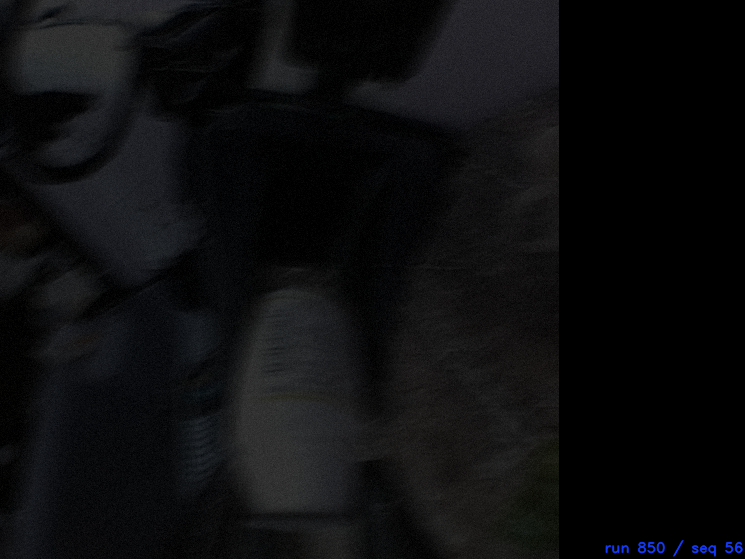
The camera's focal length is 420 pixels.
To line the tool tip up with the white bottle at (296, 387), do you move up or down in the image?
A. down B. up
B
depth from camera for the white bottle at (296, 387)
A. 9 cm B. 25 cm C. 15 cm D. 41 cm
A
